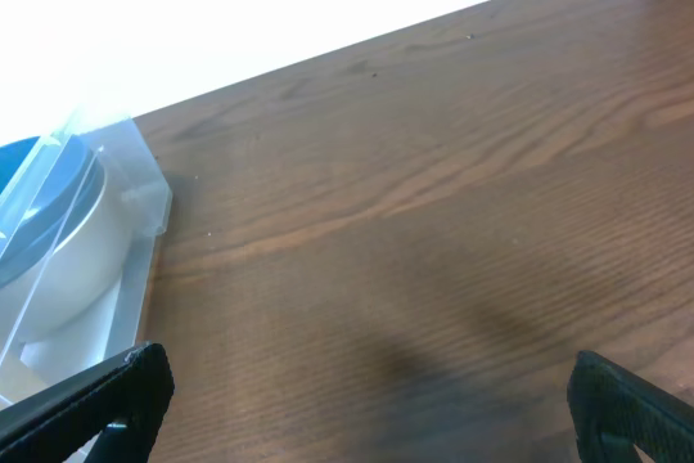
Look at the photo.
gap between jaw tips and the container at 138,207, in inches? A rough figure will do. Number only.
13
